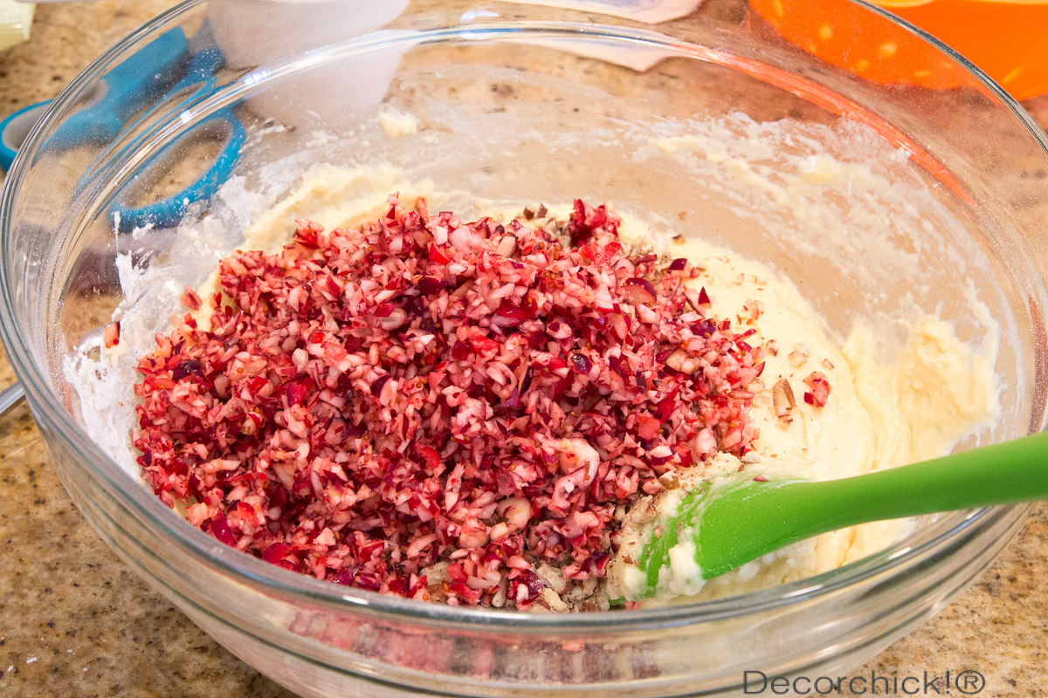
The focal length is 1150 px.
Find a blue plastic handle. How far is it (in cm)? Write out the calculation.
Location: (125, 92)
Opposite edges: (59, 148), (184, 37)
Size in pixels = √((184 − 59)² + (148 − 37)²) = 167 px
Actual size ≈ 4.3 cm
Depth = focal length × actual size ÷ size in pixels = 1150 × 4.3 ÷ 167 = 29.6 cm
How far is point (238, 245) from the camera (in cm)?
32.4
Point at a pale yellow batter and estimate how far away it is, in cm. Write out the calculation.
Location: (787, 334)
Opposite edges: (246, 240), (957, 441)
Size in pixels = √((957 − 246)² + (441 − 240)²) = 739 px
Actual size ≈ 19.2 cm
Depth = focal length × actual size ÷ size in pixels = 1150 × 19.2 ÷ 739 = 29.9 cm
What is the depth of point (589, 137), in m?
0.35
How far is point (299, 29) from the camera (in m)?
0.32
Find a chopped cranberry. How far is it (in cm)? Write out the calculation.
Location: (441, 400)
Opposite edges: (137, 432), (818, 374)
Size in pixels = √((818 − 137)² + (432 − 374)²) = 683 px
Actual size ≈ 16.0 cm
Depth = focal length × actual size ÷ size in pixels = 1150 × 16.0 ÷ 683 = 26.9 cm
